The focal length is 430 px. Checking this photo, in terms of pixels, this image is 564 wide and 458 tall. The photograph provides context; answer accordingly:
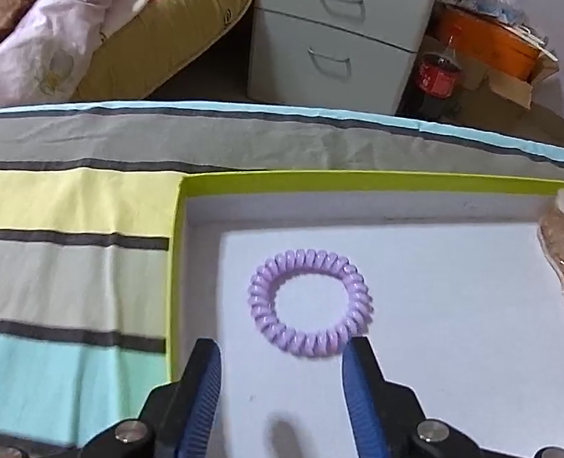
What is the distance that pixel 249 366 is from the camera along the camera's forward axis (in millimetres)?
169

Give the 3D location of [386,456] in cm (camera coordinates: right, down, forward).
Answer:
(2.1, 4.5, 7.3)

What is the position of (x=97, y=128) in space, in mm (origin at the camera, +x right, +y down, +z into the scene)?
(-117, -65, 248)

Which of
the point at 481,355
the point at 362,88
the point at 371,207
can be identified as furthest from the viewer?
the point at 362,88

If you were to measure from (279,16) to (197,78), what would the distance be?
33.1cm

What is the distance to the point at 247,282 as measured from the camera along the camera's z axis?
0.193 metres

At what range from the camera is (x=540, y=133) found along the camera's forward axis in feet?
4.069

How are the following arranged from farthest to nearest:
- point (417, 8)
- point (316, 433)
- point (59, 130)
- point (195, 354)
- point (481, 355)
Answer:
1. point (417, 8)
2. point (59, 130)
3. point (481, 355)
4. point (316, 433)
5. point (195, 354)

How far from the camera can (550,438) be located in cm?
15.9

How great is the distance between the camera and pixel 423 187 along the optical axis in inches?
8.49

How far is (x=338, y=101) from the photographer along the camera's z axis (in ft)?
3.338

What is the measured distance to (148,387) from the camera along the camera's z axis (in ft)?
0.520

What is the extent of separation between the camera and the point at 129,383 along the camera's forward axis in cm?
15.8

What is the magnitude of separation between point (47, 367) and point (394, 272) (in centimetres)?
16.9

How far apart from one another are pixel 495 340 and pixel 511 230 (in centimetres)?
8.1

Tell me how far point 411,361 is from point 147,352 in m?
0.116

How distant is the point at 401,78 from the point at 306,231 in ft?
2.693

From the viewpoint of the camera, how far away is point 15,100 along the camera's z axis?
1.273ft

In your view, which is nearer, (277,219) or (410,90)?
(277,219)

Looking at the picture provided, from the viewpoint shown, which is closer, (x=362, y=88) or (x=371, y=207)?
(x=371, y=207)

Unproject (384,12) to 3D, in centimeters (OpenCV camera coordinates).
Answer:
(21.7, -46.0, 80.1)

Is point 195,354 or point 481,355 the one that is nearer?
point 195,354

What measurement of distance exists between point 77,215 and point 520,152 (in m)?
0.310
